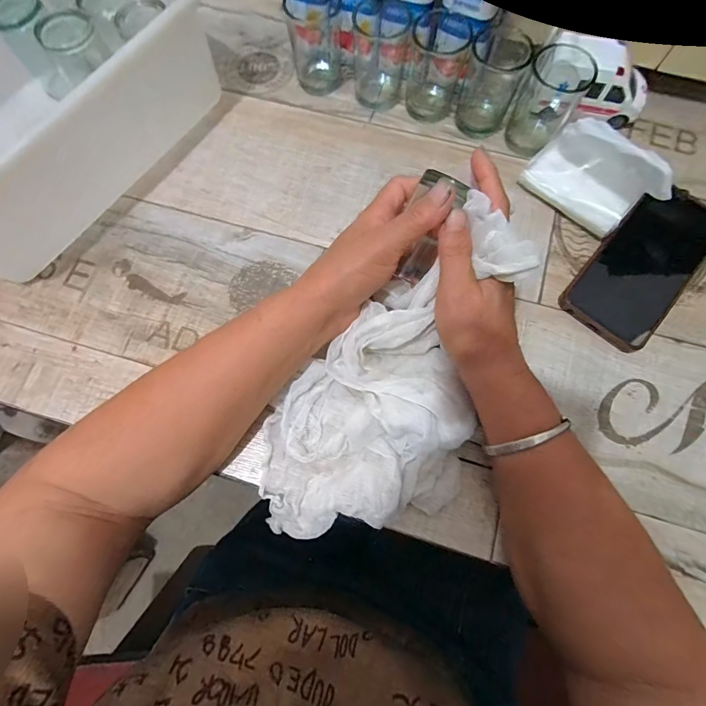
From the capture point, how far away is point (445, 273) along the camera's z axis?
0.246 metres

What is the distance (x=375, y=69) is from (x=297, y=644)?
0.507 m

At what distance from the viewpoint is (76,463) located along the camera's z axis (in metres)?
0.234

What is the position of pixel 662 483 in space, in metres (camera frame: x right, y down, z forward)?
(0.241, 0.102, 0.297)

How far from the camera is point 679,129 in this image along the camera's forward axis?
1.250 ft

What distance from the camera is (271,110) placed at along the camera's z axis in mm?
396

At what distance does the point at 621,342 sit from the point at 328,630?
12.57 inches

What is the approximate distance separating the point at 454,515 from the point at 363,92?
41.6 cm

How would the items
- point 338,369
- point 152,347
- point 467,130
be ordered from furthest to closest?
point 467,130
point 152,347
point 338,369

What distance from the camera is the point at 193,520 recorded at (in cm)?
99.0

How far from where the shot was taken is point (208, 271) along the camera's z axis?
0.350m

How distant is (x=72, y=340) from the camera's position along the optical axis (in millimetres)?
336

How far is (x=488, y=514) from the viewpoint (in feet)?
0.959

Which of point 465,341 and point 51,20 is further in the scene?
point 51,20

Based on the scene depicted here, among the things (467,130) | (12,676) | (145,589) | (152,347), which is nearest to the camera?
(12,676)

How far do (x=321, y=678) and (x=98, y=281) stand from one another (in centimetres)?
35.9

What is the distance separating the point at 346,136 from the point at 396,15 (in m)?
0.108

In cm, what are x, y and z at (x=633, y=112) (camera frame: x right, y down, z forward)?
(27.0, -23.1, 36.6)

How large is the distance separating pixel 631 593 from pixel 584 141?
13.36 inches

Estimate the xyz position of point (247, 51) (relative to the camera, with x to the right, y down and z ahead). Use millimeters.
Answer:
(-116, -332, 419)

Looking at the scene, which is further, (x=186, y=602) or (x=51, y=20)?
(x=186, y=602)

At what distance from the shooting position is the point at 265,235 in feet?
1.177

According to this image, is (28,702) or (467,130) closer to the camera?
(28,702)
